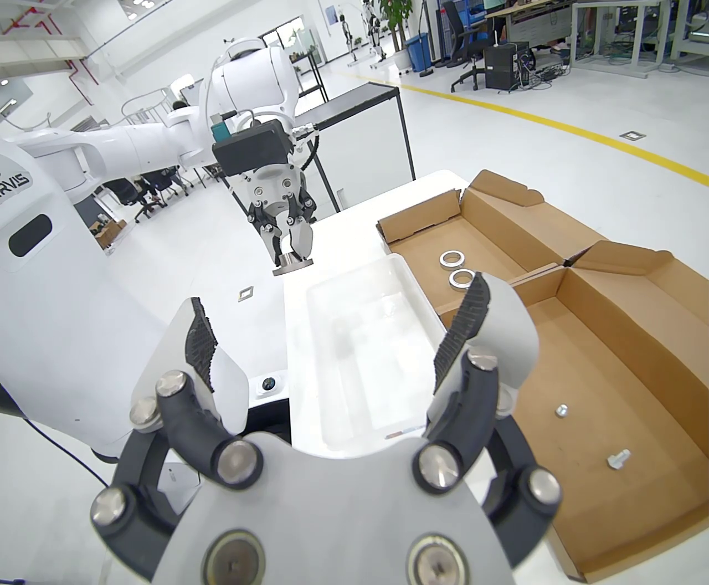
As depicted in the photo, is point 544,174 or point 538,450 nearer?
point 538,450

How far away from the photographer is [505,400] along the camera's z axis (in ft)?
0.245

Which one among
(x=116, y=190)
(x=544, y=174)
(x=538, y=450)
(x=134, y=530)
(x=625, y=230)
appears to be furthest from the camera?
(x=116, y=190)

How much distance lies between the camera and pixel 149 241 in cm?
379.0

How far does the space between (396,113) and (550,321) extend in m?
0.916

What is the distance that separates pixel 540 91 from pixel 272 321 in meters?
3.532

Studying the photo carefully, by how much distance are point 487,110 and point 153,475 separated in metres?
3.642

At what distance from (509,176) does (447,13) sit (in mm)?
3072

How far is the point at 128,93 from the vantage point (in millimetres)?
5041

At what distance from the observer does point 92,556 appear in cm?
109.4

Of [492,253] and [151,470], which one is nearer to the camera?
[151,470]

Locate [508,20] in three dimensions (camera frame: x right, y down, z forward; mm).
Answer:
(1950, -3021, 2747)

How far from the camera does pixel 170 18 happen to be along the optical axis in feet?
14.771

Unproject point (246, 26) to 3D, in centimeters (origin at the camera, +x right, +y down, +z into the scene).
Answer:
(-175.9, -486.4, 478.1)

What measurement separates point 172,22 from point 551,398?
7309mm

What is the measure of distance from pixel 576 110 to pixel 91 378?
337.8 cm

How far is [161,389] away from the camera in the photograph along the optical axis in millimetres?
72

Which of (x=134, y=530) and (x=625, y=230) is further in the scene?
(x=625, y=230)

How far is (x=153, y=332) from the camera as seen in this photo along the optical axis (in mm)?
442

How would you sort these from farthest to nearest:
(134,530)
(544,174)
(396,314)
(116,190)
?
(116,190)
(544,174)
(396,314)
(134,530)

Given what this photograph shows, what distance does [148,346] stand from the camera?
0.423 metres

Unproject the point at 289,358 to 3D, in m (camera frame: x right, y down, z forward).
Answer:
(-0.105, 0.154, 0.548)

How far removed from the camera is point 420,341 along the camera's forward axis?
46.8 cm
